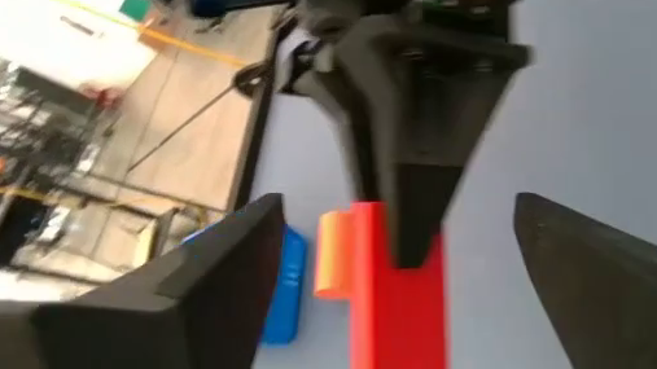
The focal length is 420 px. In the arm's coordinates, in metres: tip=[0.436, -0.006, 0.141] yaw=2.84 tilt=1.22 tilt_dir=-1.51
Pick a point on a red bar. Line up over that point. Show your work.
Red bar: at (397, 311)
Spot straight below the gripper: (610, 338)
Offset right in the picture ≈ -0.036 m
Offset up in the picture ≈ -0.006 m (measured parallel to the ground, though from here the point appears above the landing spot)
Picture right, in the arm's axes = (cos(yaw), sin(yaw)) = (cos(2.84), sin(2.84)) = (-0.955, 0.297)
Picture up, in the arm's axes = (-sin(yaw), cos(yaw)) = (-0.297, -0.955)
Move = offset right × picture right + offset up × picture up = -0.036 × (-0.955, 0.297) + (-0.006) × (-0.297, -0.955) = (0.036, -0.005) m
New position = tip + move = (0.436, -0.006) + (0.036, -0.005) = (0.472, -0.011) m
Distance to move = √(0.036² + (-0.005)²) = 0.036 m
Lined up already (within 0.02 m)? 0.036 ≥ 0.02, so no
